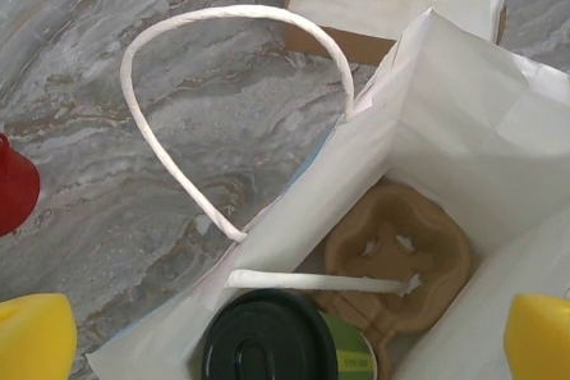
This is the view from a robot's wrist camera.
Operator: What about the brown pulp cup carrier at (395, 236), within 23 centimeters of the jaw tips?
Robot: no
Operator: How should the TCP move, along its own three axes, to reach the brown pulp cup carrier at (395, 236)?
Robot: right 9.8 centimeters; down 20.6 centimeters; forward 30.0 centimeters
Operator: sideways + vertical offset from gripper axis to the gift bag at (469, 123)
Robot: right 10.2 centimeters; down 4.3 centimeters
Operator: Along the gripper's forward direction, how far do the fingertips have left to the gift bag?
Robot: approximately 18.7 centimeters
